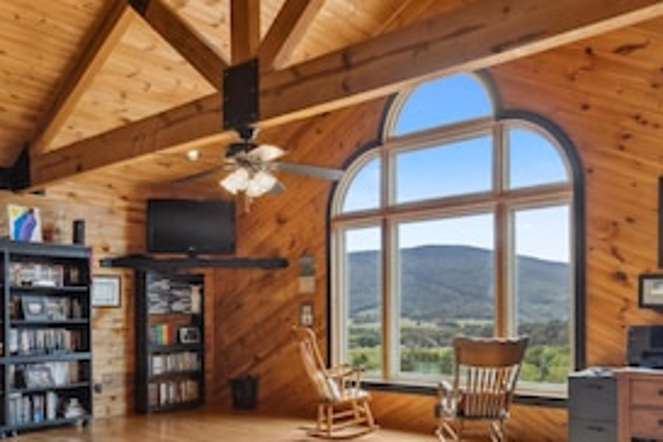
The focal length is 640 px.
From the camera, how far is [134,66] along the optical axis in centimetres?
635

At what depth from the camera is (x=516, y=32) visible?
335 cm

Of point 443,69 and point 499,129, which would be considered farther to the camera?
point 499,129

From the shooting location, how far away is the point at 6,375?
242 inches

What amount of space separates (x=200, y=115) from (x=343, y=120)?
2.39m

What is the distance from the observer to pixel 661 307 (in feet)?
15.0

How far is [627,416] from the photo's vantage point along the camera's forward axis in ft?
13.0

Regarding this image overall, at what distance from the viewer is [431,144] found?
6365 millimetres

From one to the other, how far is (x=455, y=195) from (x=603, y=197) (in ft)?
4.81

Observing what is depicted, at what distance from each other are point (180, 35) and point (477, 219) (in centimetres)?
292

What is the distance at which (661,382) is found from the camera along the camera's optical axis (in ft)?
12.7

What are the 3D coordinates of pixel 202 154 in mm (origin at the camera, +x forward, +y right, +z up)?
(7753, -1433, 698)

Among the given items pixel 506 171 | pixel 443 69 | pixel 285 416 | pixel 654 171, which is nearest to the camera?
pixel 443 69

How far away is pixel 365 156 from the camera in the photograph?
22.5ft

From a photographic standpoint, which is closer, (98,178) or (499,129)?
(499,129)

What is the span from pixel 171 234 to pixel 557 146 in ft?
14.0

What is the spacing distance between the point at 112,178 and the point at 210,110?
3.08m

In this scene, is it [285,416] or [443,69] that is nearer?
[443,69]

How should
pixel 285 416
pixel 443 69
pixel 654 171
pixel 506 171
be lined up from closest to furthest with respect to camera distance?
pixel 443 69 → pixel 654 171 → pixel 506 171 → pixel 285 416

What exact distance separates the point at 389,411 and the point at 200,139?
3.16 metres

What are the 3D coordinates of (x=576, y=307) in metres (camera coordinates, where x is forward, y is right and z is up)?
(5.04, 2.01, -0.71)

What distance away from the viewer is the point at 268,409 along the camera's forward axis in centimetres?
719

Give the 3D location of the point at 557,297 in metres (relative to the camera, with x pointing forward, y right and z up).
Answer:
(5.32, 1.94, -0.67)
